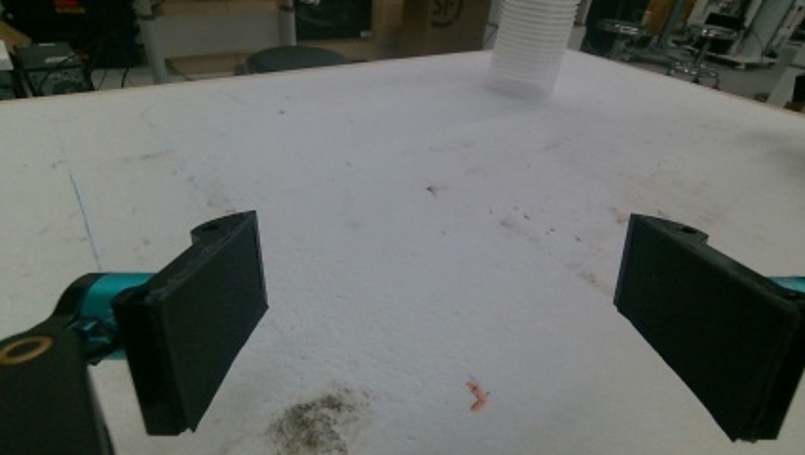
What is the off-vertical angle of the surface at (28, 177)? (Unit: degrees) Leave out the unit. 90
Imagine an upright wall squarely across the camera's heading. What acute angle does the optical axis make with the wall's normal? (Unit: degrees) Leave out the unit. 35
